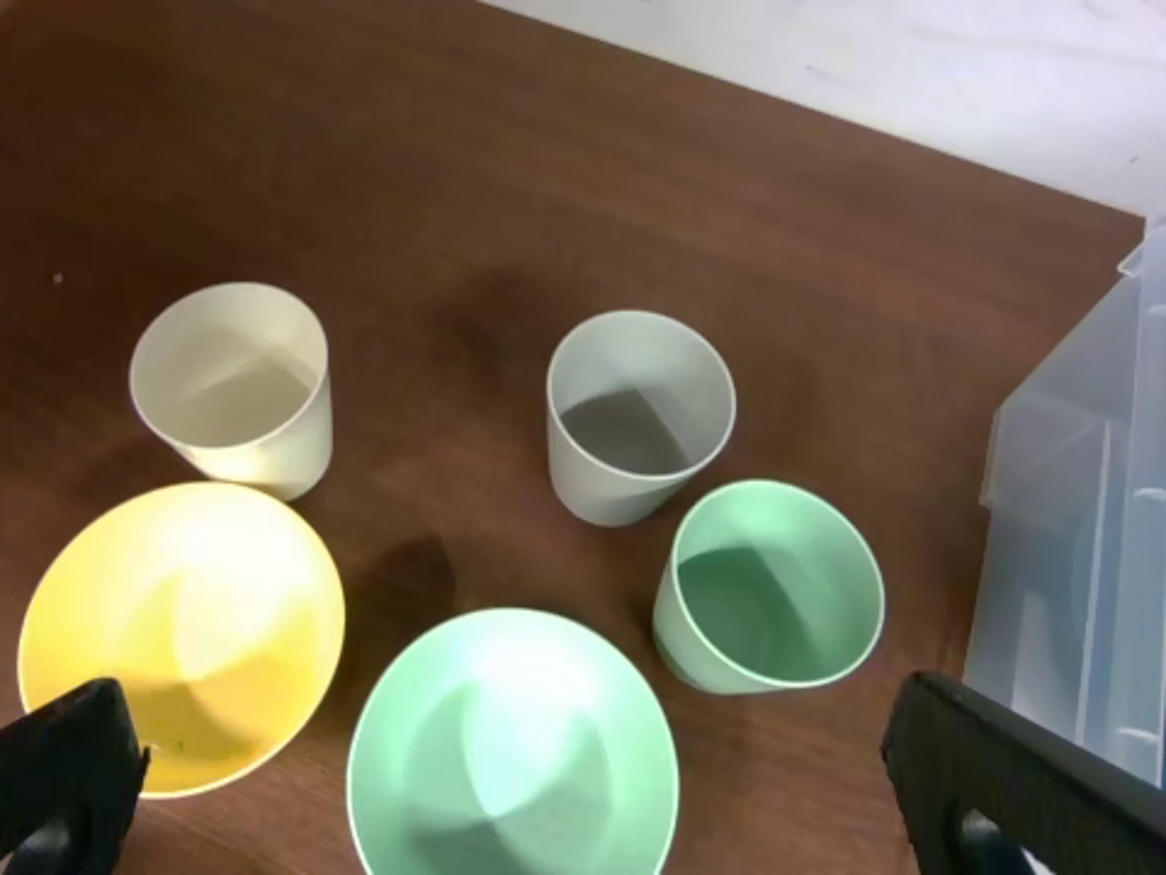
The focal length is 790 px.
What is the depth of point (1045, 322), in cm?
45.5
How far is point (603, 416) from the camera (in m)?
0.390
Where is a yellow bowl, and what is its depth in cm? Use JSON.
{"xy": [188, 608], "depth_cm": 34.8}
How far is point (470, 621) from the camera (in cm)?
31.2
